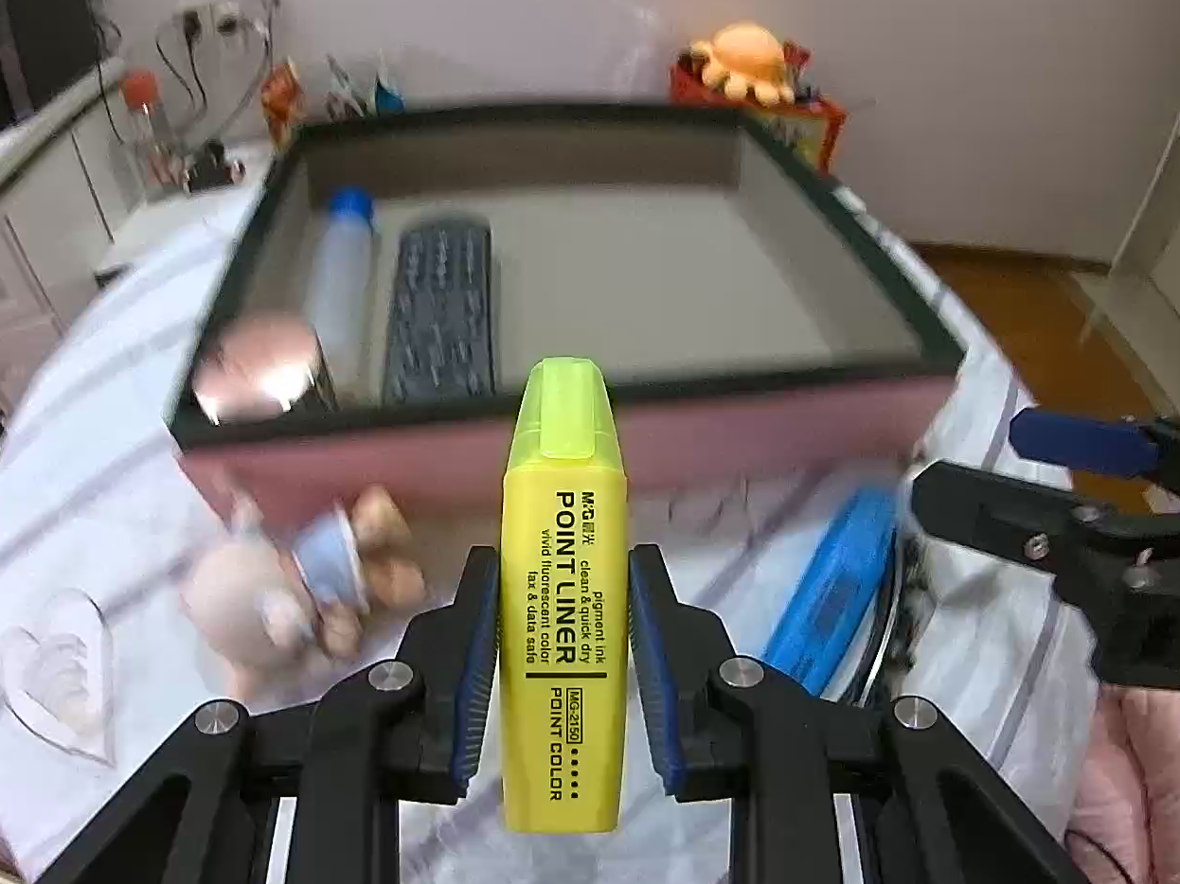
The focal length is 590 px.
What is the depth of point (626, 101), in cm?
31.6
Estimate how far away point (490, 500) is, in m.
0.19
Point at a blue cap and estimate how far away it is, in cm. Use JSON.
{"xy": [353, 203], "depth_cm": 27.8}
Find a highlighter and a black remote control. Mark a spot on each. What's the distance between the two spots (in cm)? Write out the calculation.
Highlighter: pixel (563, 561), depth ≈ 10.4 cm
Black remote control: pixel (442, 301), depth ≈ 23.9 cm
Difference in the image plane ≈ 8.9 cm
Depth difference = 23.9 - 10.4 = 13.5 cm
Straight-line distance = sqrt(difference in the image plane^2 + depth difference^2) = sqrt(8.9^2 + 13.5^2) = 16.2 cm
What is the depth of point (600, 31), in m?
0.98
